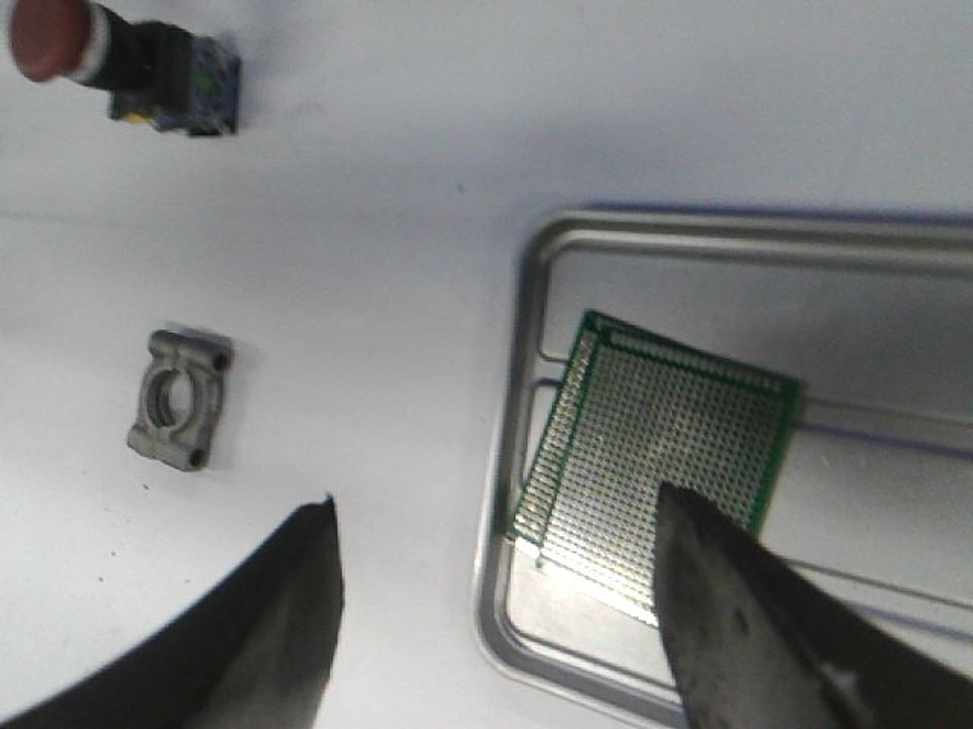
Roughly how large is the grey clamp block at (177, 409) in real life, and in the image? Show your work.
Actual size ≈ 5.3 cm
Edge pixels: (166, 461), (194, 335)
Apparent size = √((194 - 166)² + (461 - 335)²) = 129 px
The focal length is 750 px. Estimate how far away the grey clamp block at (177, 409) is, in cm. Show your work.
Distance = focal length × actual size / apparent size = 750 × 5.3 / 129 = 30.8 cm
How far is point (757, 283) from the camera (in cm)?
21.4
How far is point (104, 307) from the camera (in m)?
0.353
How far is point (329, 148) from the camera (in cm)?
29.3
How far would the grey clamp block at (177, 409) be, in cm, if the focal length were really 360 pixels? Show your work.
Distance = focal length × actual size / apparent size = 360 × 5.3 / 129 = 14.8 cm
